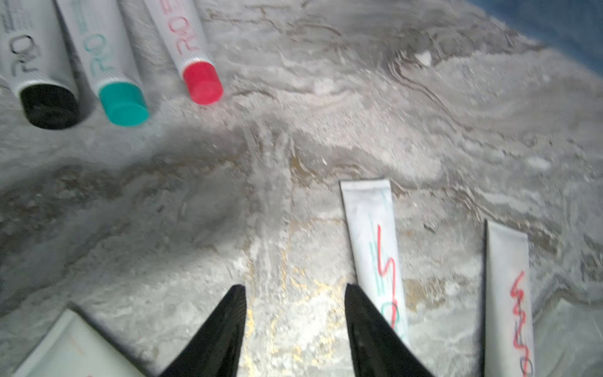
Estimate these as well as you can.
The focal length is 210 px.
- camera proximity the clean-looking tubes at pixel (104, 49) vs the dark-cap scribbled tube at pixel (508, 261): The clean-looking tubes.
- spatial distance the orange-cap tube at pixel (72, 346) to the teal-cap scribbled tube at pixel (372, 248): 23.8 cm.
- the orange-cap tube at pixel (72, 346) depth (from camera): 15.4 cm.
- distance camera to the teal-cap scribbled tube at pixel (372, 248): 18.2 cm.
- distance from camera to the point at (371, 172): 21.0 cm.
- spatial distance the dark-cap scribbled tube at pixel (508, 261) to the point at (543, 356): 9.7 cm.
